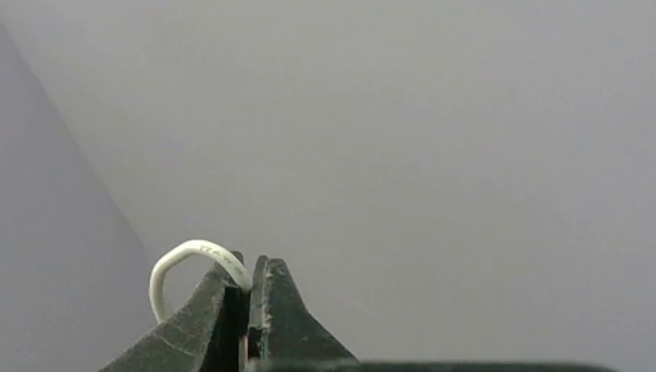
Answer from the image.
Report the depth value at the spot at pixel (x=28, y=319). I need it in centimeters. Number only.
86.3
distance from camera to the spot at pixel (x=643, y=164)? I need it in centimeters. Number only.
48.2
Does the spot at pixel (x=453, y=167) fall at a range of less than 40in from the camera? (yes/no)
yes
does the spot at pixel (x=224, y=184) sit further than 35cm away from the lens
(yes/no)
yes
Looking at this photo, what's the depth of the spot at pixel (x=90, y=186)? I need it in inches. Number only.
36.7
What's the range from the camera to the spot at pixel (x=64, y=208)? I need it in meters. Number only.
0.899
